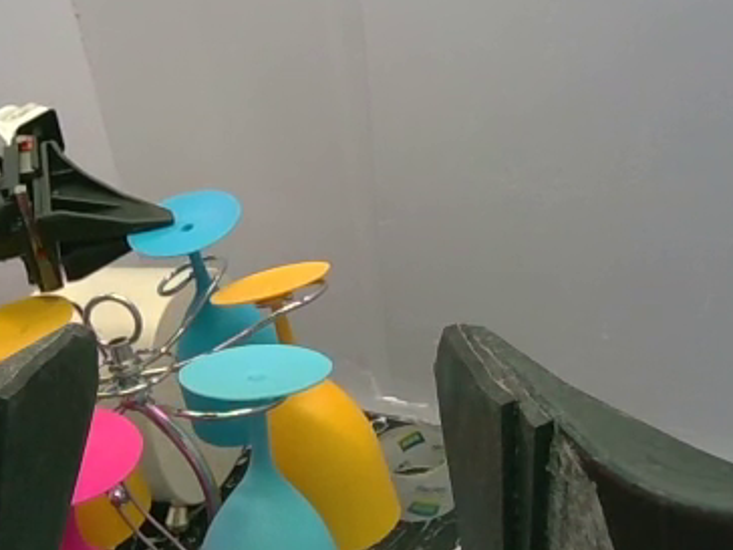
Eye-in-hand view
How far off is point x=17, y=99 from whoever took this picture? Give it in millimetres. 942 mm
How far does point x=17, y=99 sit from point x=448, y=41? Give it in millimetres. 538 mm
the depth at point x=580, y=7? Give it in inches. 27.6 in
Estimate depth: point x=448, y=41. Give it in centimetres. 77.7 cm
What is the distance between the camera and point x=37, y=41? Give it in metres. 0.955 m
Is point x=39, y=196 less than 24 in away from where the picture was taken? Yes
